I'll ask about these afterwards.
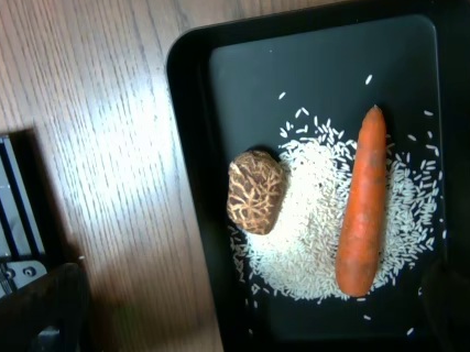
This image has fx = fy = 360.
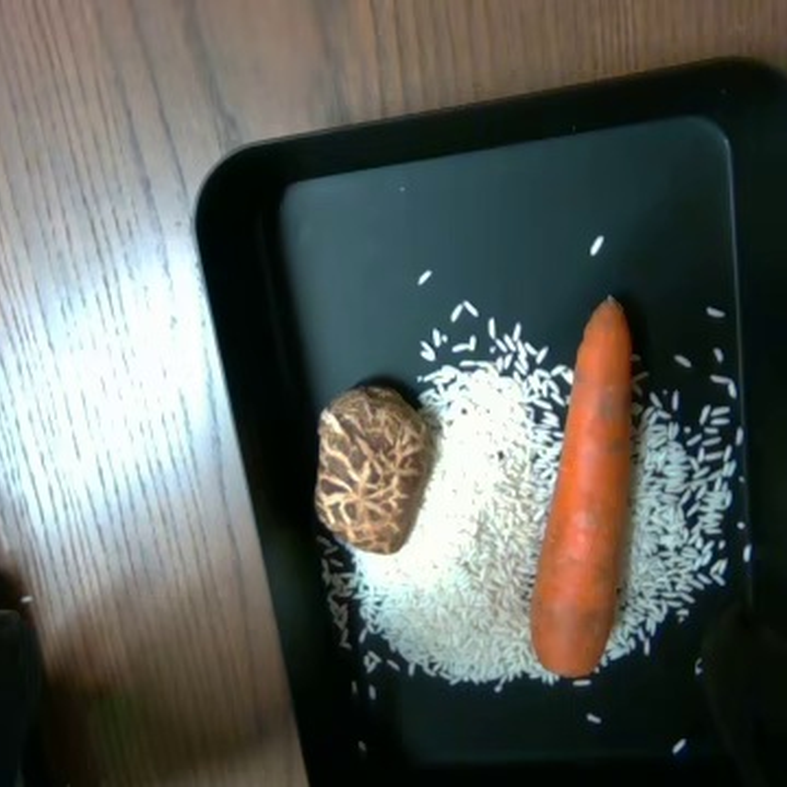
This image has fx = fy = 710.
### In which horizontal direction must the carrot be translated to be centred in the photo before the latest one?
left

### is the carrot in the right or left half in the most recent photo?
right

